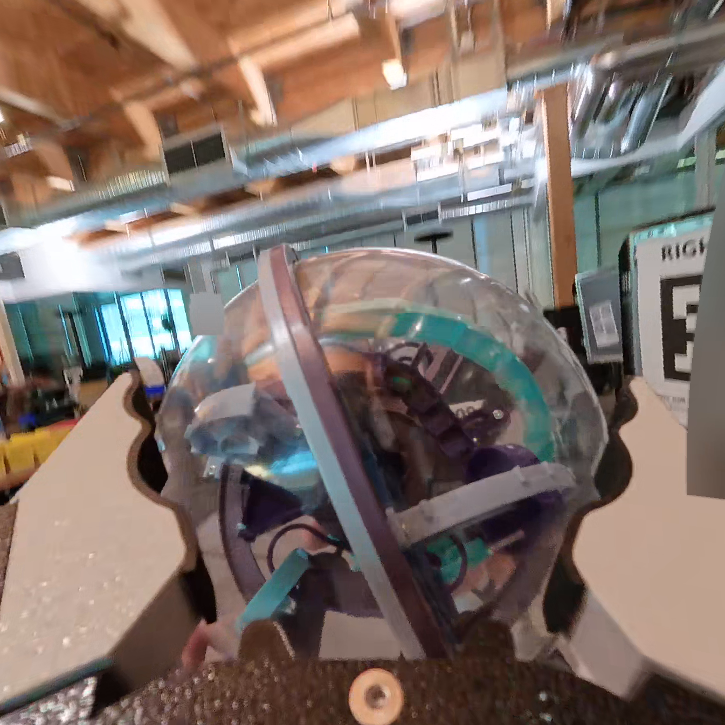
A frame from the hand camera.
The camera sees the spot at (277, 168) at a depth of 406 cm.
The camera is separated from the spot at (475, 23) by 372 cm.
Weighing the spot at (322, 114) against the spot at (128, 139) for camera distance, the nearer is the spot at (322, 114).
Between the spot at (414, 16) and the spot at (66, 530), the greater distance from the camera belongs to the spot at (414, 16).
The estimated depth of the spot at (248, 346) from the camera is 12 cm.
